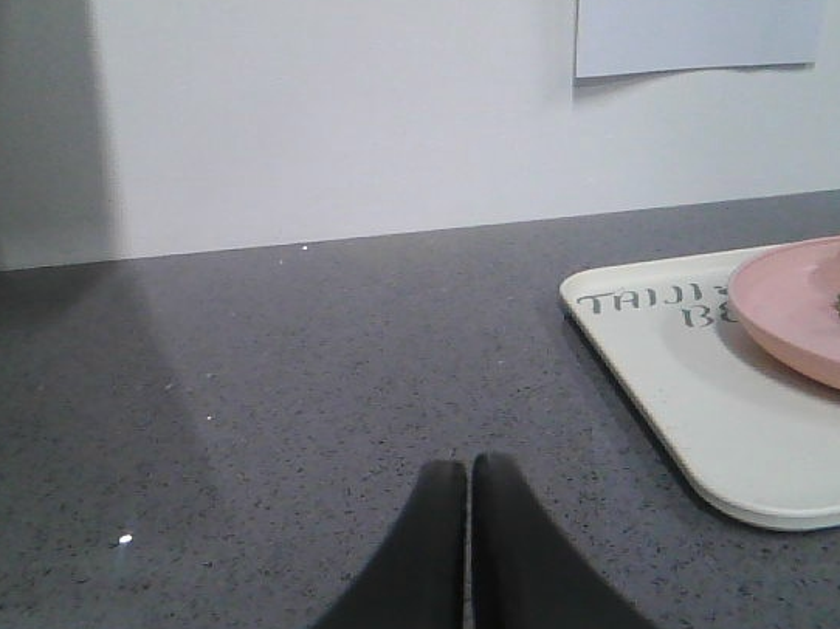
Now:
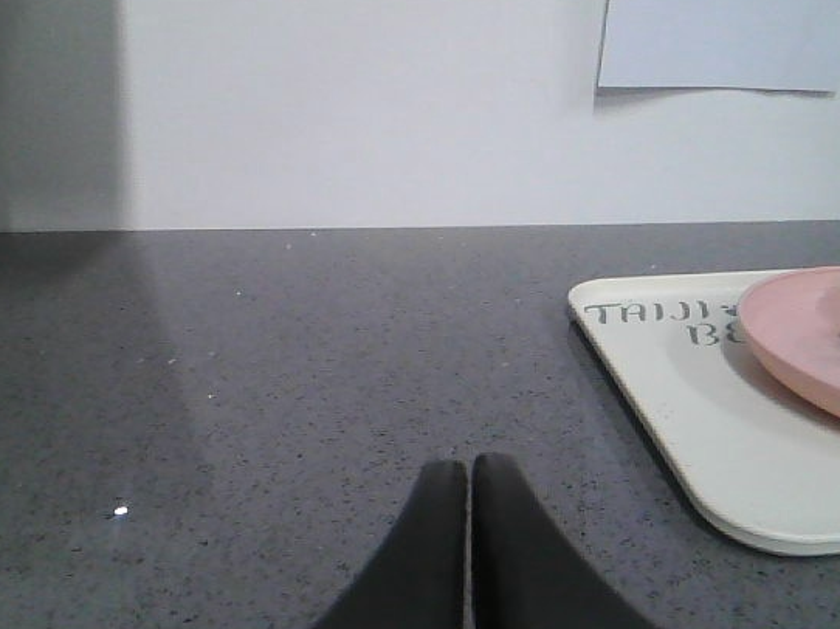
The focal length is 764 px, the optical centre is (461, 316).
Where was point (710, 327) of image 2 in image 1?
[704, 308]
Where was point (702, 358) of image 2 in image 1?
[697, 340]
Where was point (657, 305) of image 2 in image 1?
[650, 291]
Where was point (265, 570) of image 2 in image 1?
[271, 587]
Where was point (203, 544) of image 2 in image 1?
[208, 566]
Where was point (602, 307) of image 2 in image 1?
[594, 297]
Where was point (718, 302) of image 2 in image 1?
[711, 283]
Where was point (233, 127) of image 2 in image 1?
[216, 148]
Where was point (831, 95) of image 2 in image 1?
[810, 66]
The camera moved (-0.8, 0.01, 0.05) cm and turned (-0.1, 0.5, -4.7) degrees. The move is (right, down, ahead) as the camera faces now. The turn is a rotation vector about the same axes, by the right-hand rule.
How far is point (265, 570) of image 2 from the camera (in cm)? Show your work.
Match in image 1: (271, 587)
Lens distortion: small
Without the rotation = (271, 587) rotated by (0.1, -0.5, 4.7) degrees = (242, 569)
Disparity in x = 242 − 265 = -23 px
Pixels from centre = 242 − 461 = -219 px
Depth = (focal length × move right − pixels from centre × move ahead) / disparity = (764 × (-0.8) − (-219) × 0.05) / (-23) = (-611.2 − (-10.95)) / (-23) = -600.25 / (-23) = 26.1 cm
